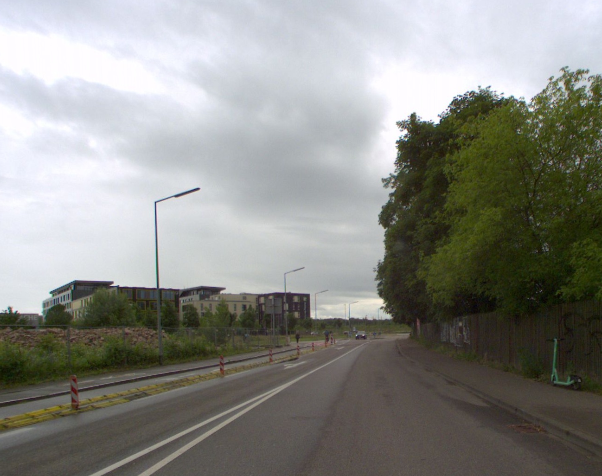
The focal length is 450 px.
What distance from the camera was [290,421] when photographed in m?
7.49

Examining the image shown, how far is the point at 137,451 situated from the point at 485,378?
9934mm

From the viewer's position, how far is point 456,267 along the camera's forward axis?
1130cm

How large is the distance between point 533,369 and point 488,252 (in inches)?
135

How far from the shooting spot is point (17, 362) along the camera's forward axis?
15.6 meters

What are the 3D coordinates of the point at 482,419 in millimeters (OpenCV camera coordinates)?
(3253, 3142, 7281)

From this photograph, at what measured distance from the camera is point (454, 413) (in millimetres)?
7944

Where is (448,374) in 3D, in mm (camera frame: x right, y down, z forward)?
(4898, 4376, 13884)

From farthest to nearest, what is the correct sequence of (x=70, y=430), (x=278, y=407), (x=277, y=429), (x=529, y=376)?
(x=529, y=376) > (x=278, y=407) > (x=70, y=430) > (x=277, y=429)

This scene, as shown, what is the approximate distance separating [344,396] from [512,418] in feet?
13.6

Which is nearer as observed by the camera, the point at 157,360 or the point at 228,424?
the point at 228,424

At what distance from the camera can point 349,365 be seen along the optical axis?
20504mm

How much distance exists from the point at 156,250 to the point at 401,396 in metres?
17.5

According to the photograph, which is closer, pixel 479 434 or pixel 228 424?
pixel 479 434

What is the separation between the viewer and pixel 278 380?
48.1 feet

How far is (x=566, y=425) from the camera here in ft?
19.6

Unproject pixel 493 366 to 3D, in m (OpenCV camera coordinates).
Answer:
(6.96, 4.48, 14.98)

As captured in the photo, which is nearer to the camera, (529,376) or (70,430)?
(70,430)

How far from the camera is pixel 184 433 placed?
689cm

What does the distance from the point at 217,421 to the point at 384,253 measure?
21.5m

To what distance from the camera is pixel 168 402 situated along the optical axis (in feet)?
34.7

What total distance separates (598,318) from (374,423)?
6.03m

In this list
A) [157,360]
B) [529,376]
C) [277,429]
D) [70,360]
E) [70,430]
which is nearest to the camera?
[277,429]
